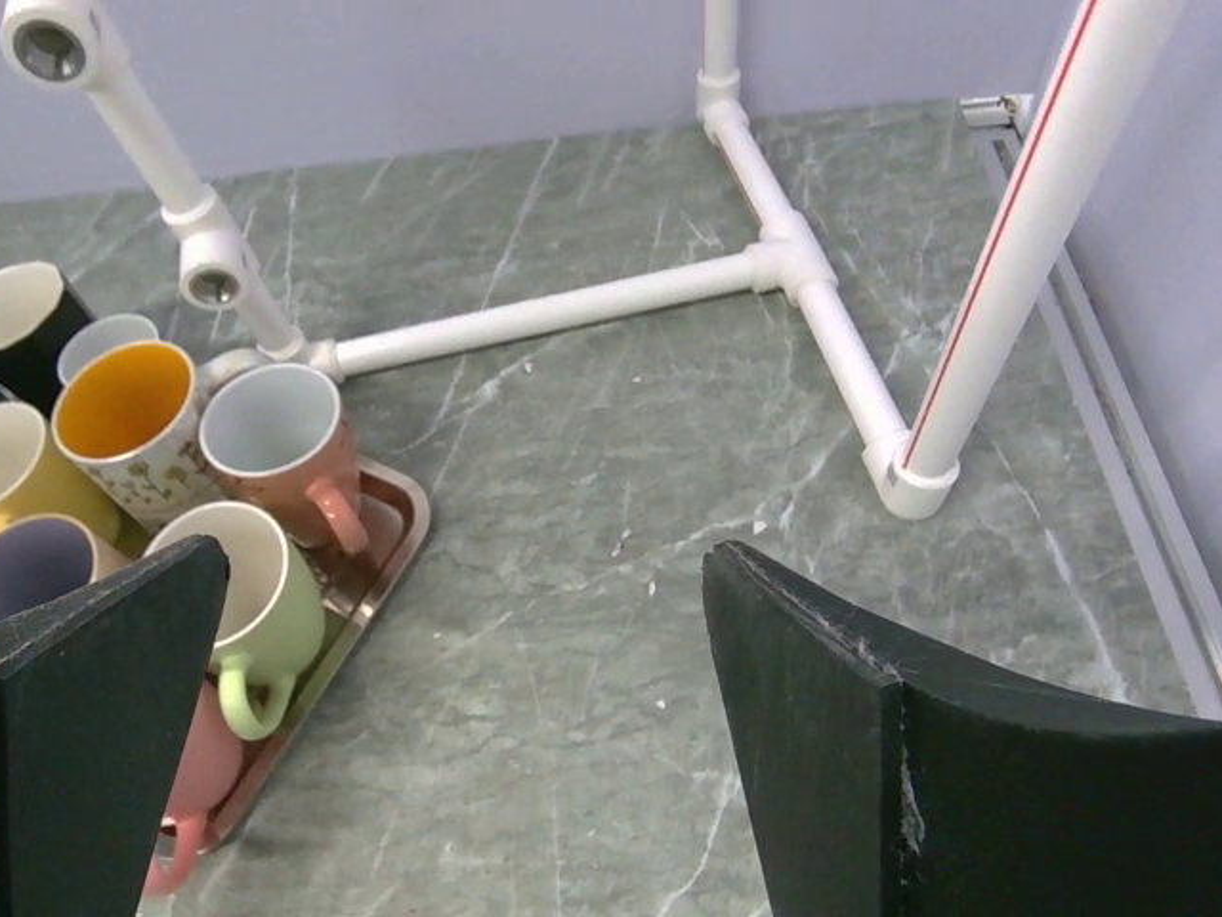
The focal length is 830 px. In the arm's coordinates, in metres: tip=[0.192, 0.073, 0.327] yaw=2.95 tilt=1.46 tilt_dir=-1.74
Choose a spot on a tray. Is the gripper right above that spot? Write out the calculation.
Tray: at (358, 577)
Spot straight below the gripper: (611, 842)
Gap right in the picture ≈ -0.147 m
Gap up in the picture ≈ 0.156 m
Picture right, in the arm's axes = (cos(yaw), sin(yaw)) = (cos(2.95), sin(2.95)) = (-0.982, 0.190)
Picture up, in the arm's axes = (-sin(yaw), cos(yaw)) = (-0.190, -0.982)
Move = gap right × picture right + gap up × picture up = -0.147 × (-0.982, 0.190) + 0.156 × (-0.190, -0.982) = (0.115, -0.181) m
Target = tip + move = (0.192, 0.073) + (0.115, -0.181) = (0.307, -0.108) m
Distance to move = √(0.115² + (-0.181)²) = 0.214 m
Lined up (within 0.02 m)? 0.214 ≥ 0.02, so no
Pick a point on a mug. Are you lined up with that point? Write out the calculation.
Mug: at (273, 619)
Spot straight below the gripper: (611, 842)
Gap right in the picture ≈ -0.157 m
Gap up in the picture ≈ 0.096 m
Picture right, in the arm's axes = (cos(yaw), sin(yaw)) = (cos(2.95), sin(2.95)) = (-0.982, 0.190)
Picture up, in the arm's axes = (-sin(yaw), cos(yaw)) = (-0.190, -0.982)
Move = gap right × picture right + gap up × picture up = -0.157 × (-0.982, 0.190) + 0.096 × (-0.190, -0.982) = (0.136, -0.124) m
Target = tip + move = (0.192, 0.073) + (0.136, -0.124) = (0.328, -0.051) m
Distance to move = √(0.136² + (-0.124)²) = 0.184 m
Lined up (within 0.02 m)? 0.184 ≥ 0.02, so no
